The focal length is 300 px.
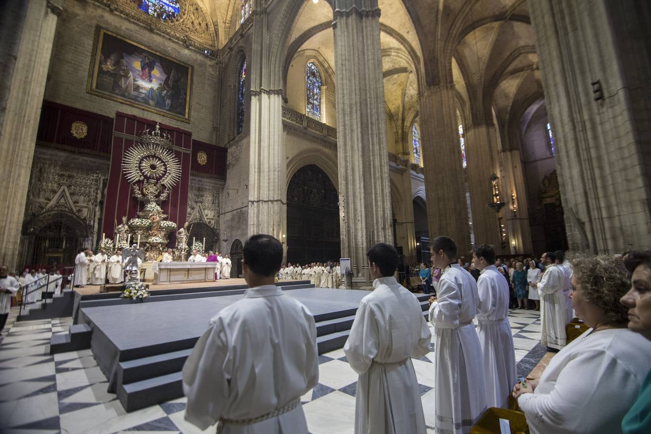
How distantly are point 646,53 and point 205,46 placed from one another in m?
20.9

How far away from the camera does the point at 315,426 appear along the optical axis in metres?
2.29

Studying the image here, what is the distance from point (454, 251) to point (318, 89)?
19.2 meters

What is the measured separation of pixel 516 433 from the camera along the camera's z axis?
1.30 m

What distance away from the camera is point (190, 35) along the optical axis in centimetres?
1838

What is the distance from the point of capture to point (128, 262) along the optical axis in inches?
279

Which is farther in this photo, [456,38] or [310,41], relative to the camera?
[310,41]

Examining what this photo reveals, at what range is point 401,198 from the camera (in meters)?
22.3

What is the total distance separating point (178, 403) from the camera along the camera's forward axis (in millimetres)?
2756

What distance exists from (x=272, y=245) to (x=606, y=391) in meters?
1.21

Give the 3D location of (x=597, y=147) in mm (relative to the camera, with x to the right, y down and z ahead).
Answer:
(4439, -1128, 4832)

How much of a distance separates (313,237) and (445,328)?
14.8 meters

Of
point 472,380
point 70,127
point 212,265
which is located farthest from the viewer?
point 70,127

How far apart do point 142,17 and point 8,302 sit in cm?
1744

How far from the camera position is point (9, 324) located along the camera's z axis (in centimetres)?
639

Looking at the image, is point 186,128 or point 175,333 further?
point 186,128

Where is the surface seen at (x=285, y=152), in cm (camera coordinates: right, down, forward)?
(-212, -346, 1581)

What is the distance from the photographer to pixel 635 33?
15.1ft

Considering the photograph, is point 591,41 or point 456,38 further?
point 456,38

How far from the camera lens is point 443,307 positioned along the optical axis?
2172mm

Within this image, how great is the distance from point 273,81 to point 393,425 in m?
16.1

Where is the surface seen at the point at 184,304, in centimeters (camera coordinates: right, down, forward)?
(-306, 189, 645)

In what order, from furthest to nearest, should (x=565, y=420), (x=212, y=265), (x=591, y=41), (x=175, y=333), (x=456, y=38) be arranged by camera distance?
(x=456, y=38)
(x=212, y=265)
(x=591, y=41)
(x=175, y=333)
(x=565, y=420)
